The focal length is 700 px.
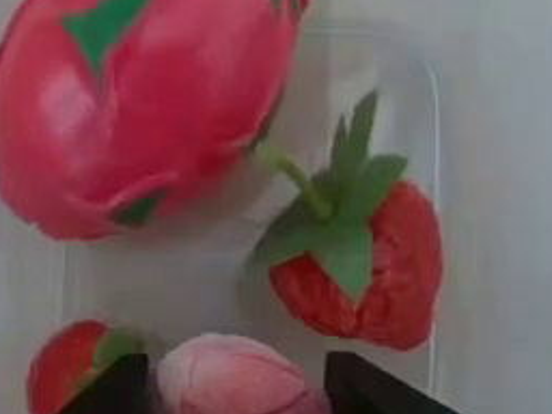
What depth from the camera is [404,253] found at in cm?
12.5

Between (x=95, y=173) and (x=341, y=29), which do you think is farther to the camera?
(x=341, y=29)

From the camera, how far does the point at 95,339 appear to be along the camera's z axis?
0.137 m

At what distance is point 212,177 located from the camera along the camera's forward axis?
0.403ft

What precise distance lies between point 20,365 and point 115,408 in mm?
79

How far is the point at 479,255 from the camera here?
150 millimetres

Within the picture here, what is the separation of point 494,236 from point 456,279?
12 millimetres

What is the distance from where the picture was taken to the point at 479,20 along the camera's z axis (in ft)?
0.516

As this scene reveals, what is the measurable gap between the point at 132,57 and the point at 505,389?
0.324ft

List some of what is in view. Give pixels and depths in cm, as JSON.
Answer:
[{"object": "strawberry", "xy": [365, 259], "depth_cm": 11.8}, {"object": "pink-red dragon fruit", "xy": [147, 54], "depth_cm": 10.9}]

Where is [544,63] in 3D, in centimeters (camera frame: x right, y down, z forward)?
(5.4, -2.9, 15.6)

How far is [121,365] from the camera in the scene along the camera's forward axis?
9.5cm

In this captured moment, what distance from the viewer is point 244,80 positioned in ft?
0.373

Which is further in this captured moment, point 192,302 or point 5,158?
point 192,302

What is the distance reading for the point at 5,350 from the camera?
14.8 centimetres

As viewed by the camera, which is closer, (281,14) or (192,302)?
(281,14)

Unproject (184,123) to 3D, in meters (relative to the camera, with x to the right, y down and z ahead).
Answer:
(-0.015, -0.013, 0.112)

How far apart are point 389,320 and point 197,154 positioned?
0.043 meters
